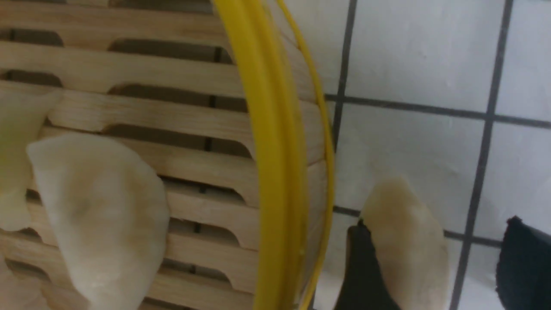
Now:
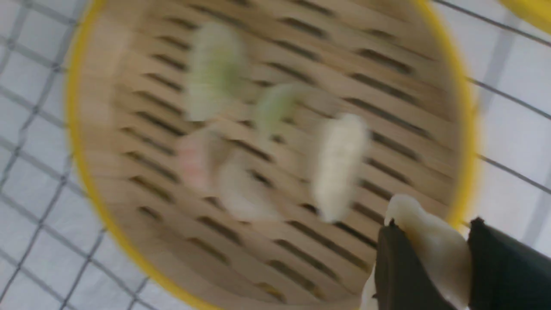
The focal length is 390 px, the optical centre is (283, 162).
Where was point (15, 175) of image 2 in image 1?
out of view
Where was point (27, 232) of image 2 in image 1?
out of view
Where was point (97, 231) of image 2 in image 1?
out of view
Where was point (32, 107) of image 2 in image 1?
out of view
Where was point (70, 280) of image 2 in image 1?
out of view
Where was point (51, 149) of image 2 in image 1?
out of view
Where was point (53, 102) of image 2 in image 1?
out of view
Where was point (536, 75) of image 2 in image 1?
out of view
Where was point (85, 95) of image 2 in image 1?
out of view
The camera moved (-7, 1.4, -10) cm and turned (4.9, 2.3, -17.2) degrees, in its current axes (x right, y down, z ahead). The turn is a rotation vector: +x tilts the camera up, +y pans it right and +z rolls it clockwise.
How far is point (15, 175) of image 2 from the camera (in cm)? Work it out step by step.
Same point in image 1: out of view, so can't triangulate
Depth ~ 31.2 cm
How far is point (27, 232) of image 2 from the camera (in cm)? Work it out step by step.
Same point in image 1: out of view, so can't triangulate
Depth ~ 30.7 cm
